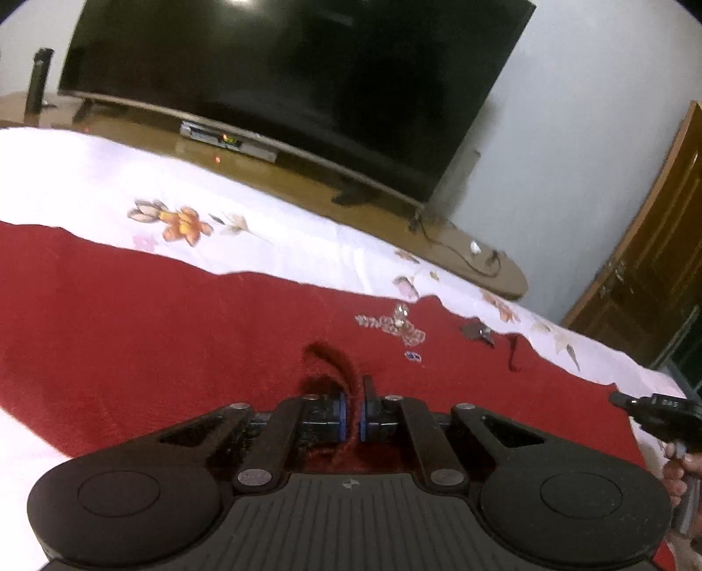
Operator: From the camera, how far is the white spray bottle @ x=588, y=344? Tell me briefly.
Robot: I'd need a view that shows the white spray bottle, and this one doesn't.
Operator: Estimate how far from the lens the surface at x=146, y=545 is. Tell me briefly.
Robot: Close to 3.5 centimetres.
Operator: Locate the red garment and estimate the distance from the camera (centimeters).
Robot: x=154, y=316, 15.0 centimetres
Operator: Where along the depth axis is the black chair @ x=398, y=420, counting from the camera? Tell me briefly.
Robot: I can't see the black chair here.
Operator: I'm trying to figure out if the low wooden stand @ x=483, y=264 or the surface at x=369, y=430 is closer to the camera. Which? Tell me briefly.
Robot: Going with the surface at x=369, y=430.
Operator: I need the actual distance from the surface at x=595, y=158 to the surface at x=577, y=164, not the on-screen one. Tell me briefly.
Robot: Looks like 10.4 centimetres.
